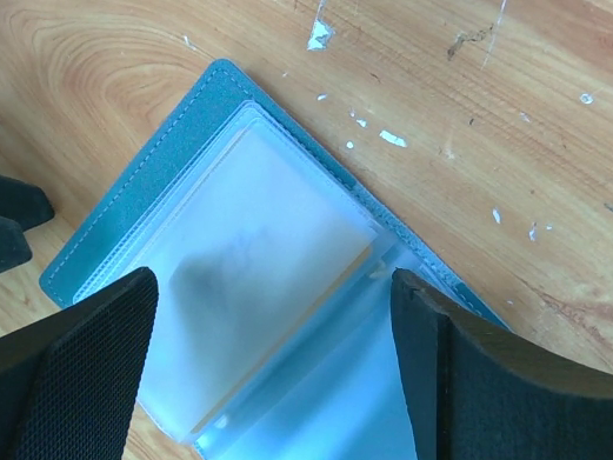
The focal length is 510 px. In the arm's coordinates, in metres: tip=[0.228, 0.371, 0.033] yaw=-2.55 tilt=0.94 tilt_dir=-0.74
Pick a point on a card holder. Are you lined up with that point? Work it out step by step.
Card holder: at (271, 245)
Going straight down, the gripper lands at: (272, 284)
Offset right in the image ≈ 0.001 m
Offset up in the image ≈ 0.012 m
Image right, in the arm's axes = (cos(yaw), sin(yaw)) = (cos(-2.55), sin(-2.55)) = (-0.830, -0.558)
Image up, in the arm's axes = (-sin(yaw), cos(yaw)) = (0.558, -0.830)
Move = offset right × image right + offset up × image up = 0.001 × (-0.830, -0.558) + 0.012 × (0.558, -0.830) = (0.006, -0.011) m
Target = tip + move = (0.228, 0.371) + (0.006, -0.011) = (0.234, 0.360) m
Distance to move = √(0.006² + (-0.011)²) = 0.013 m
Lined up (within 0.02 m)? 0.013 < 0.02, so yes
